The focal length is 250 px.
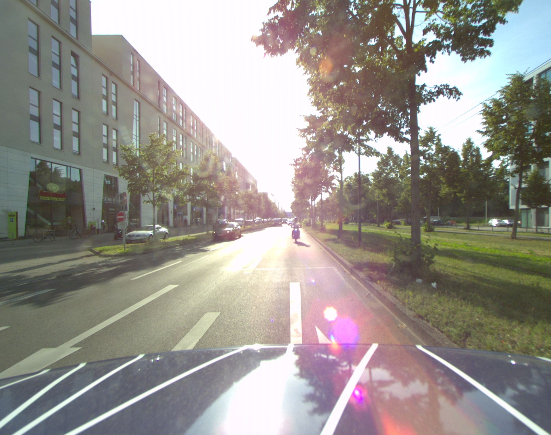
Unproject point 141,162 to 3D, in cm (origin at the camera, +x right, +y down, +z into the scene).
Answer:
(-820, -335, 1602)

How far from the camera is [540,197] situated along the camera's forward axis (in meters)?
22.9

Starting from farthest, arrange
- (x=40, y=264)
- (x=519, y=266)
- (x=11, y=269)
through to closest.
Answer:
(x=40, y=264) → (x=11, y=269) → (x=519, y=266)

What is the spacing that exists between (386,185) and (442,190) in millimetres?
11673

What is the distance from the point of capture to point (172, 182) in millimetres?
15711

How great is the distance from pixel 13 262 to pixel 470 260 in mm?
19446

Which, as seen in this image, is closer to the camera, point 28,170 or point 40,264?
point 40,264

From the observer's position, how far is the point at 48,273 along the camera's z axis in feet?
30.7

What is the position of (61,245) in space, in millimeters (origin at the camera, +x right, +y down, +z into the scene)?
(-15326, 2008, 19072)

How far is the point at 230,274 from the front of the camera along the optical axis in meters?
7.96

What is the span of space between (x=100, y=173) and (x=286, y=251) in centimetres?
2726

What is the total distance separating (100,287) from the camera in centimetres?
707

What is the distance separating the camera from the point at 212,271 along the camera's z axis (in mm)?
8410

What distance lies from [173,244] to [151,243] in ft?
4.32

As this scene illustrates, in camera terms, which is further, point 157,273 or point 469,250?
point 469,250

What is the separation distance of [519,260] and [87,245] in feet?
81.2

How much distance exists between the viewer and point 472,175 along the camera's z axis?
3092cm

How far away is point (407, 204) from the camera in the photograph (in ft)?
171

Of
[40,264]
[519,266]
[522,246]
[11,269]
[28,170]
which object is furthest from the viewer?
[28,170]

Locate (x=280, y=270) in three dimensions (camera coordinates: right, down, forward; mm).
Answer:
(213, 1769, 8261)

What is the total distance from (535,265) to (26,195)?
32.3 meters

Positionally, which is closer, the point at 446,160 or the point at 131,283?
the point at 131,283

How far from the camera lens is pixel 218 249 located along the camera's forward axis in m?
14.9
